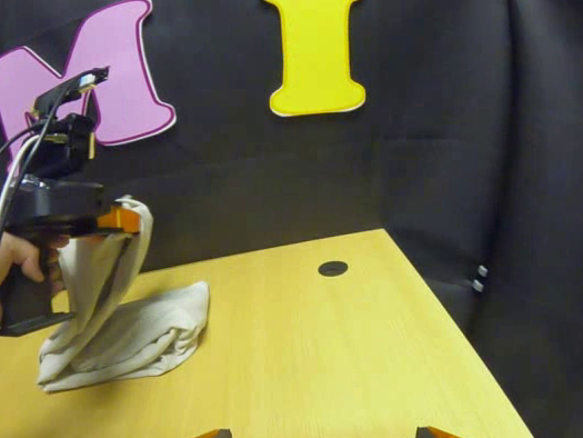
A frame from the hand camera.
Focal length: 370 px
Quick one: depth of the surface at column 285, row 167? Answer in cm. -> I'd estimate 64.8 cm.
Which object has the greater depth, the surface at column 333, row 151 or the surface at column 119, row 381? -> The surface at column 333, row 151 is farther.
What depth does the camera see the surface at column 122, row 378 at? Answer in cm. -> I'd say 42.7 cm.
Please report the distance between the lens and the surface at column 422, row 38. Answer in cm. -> Somewhere near 54.0 cm.
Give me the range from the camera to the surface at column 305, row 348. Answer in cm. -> It's roughly 42.9 cm from the lens.
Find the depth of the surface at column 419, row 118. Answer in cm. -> That's 61.4 cm.
